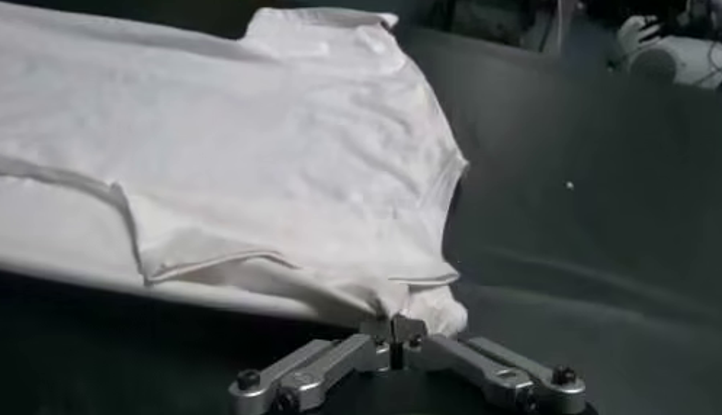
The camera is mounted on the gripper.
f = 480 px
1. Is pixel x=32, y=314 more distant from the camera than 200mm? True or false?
true
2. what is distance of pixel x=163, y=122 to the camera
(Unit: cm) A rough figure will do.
39cm
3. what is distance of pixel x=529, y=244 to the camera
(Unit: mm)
351mm
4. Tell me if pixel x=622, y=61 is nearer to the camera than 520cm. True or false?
true
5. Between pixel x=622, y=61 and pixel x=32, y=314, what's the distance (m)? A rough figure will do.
2.89m
